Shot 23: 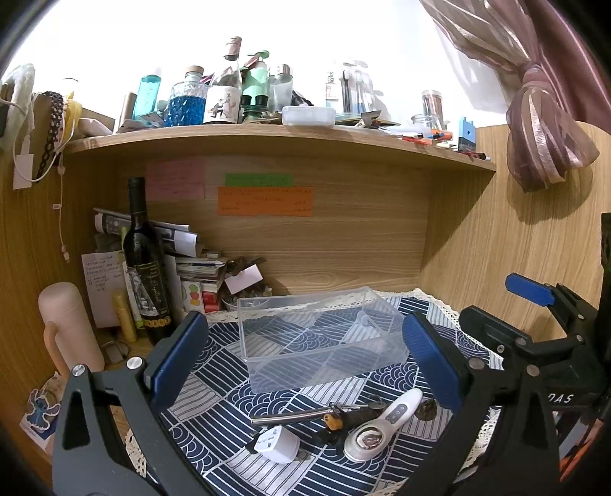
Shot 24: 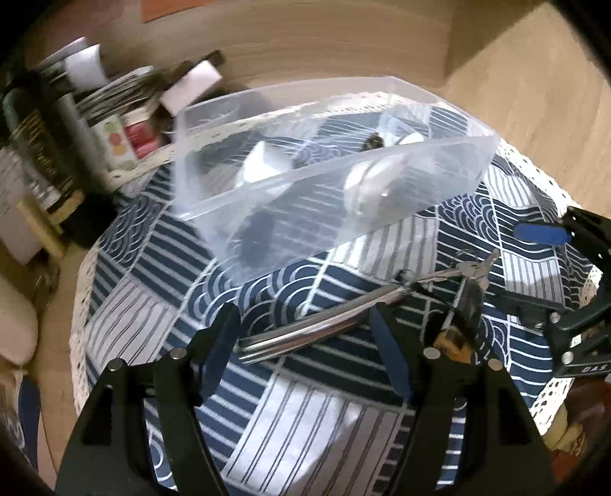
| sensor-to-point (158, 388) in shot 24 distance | 5.2 cm |
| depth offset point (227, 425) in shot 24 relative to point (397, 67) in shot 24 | -21.4 cm |
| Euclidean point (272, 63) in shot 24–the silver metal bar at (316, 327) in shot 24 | 34.6 cm |
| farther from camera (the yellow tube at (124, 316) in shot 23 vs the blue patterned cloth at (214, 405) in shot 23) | the yellow tube |
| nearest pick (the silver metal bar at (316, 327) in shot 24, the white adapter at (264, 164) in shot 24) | the silver metal bar |
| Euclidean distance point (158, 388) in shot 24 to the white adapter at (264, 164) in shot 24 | 14.3 cm |
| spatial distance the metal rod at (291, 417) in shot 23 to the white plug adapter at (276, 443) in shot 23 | 6.7 cm |
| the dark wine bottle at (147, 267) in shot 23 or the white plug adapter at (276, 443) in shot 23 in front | the white plug adapter |
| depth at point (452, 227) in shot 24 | 17.0 cm |
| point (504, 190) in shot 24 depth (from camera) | 20.6 cm |
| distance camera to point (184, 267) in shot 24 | 15.2 cm |
